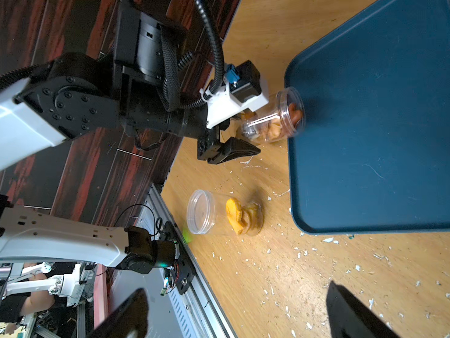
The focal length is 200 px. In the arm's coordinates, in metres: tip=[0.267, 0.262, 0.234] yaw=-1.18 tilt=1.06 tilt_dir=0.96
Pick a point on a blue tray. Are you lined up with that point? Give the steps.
Blue tray: at (399, 163)
Going straight down, the gripper lands at: (366, 277)
Offset right in the image ≈ 0.060 m
Offset up in the image ≈ 0.121 m
Image right, in the arm's axes = (cos(yaw), sin(yaw)) = (cos(-1.18), sin(-1.18)) = (0.381, -0.925)
Image up, in the arm's axes = (-sin(yaw), cos(yaw)) = (0.925, 0.381)
Move = offset right × image right + offset up × image up = 0.060 × (0.381, -0.925) + 0.121 × (0.925, 0.381) = (0.135, -0.009) m
New position = tip + move = (0.267, 0.262) + (0.135, -0.009) = (0.402, 0.253) m
Length of the move = √(0.135² + (-0.009)²) = 0.135 m
Lined up (within 0.02 m)? 0.135 ≥ 0.02, so no
